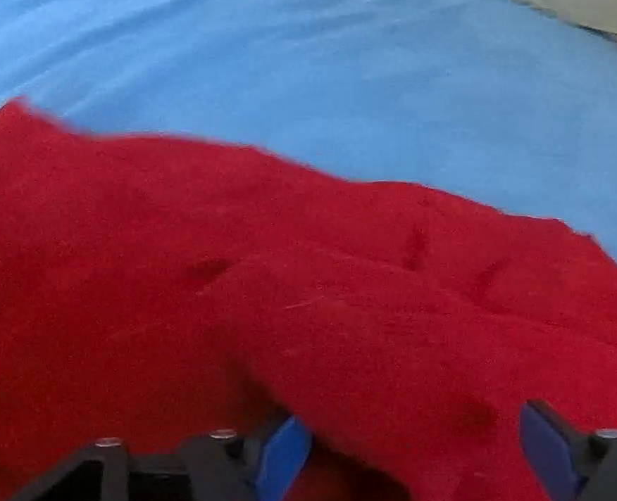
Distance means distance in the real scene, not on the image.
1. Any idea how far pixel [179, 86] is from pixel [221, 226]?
183 mm
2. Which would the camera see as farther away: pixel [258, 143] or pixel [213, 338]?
pixel [258, 143]
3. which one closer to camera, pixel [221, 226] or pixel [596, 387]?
pixel [596, 387]
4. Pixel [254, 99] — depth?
357 mm
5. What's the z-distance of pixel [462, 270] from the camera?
238 mm
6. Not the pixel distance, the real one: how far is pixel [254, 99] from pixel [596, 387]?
283 mm
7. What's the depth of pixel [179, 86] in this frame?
353 mm
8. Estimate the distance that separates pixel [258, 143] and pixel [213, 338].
165 mm
